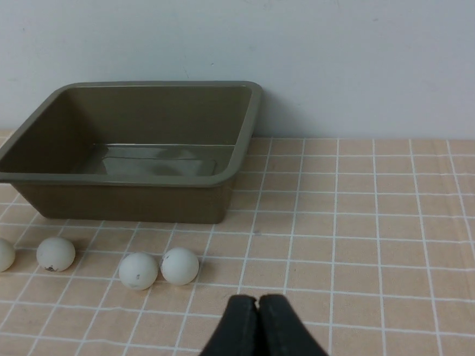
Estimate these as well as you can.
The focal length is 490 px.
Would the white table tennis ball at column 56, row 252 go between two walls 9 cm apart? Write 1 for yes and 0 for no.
1
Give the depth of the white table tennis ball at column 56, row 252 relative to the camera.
54.5 cm
